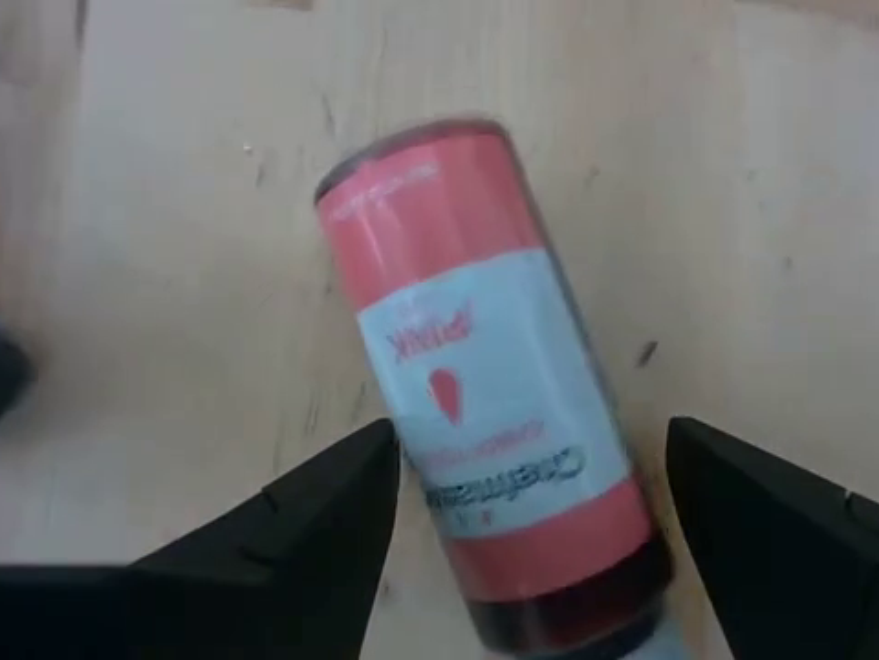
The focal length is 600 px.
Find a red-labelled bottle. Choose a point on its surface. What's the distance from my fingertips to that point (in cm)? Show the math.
Where the fingertips would meet: pixel (538, 440), depth ≈ 11.0 cm
Red-labelled bottle: pixel (482, 426), depth ≈ 7.9 cm
Ahead = object depth - fingertip depth = 7.9 - 11.0 = -3.1 cm
Right of the fingertips ≈ -1.0 cm
Down from the fingertips ≈ -0.7 cm
Distance = √(ahead² + right² + down²) = √((-3.1)² + (-1.0)² + (-0.7)²) = 3.3 cm
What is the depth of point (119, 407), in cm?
10.6
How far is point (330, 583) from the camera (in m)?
0.072
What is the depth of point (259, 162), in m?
0.111
